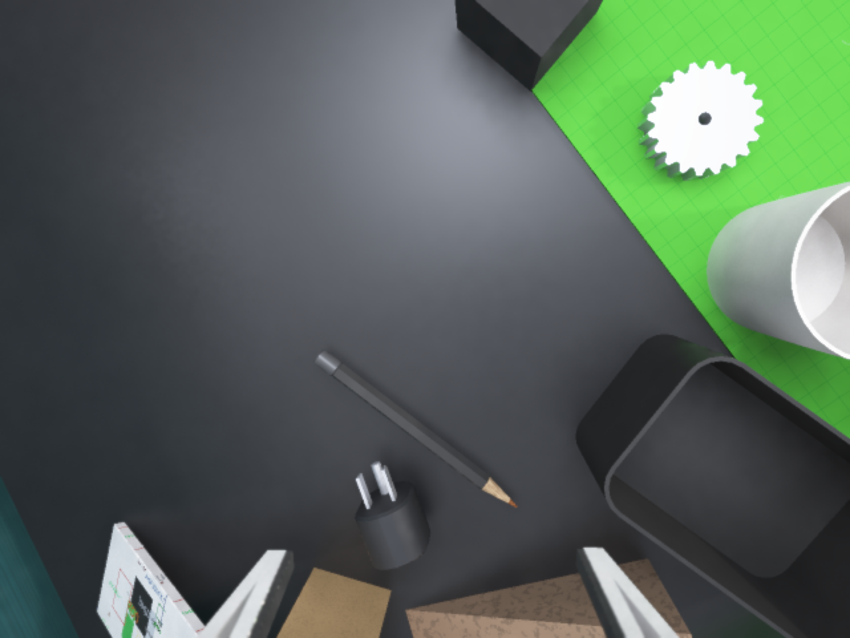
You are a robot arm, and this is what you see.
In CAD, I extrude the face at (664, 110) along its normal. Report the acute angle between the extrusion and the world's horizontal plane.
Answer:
around 90°
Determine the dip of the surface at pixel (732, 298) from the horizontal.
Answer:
around 88°
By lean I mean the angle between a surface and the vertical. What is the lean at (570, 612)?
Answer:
around 0°
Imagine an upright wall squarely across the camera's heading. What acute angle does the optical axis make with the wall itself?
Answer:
around 8°
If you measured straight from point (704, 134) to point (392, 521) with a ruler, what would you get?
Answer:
around 21.6 centimetres
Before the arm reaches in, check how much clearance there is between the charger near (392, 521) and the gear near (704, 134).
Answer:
around 18.5 centimetres
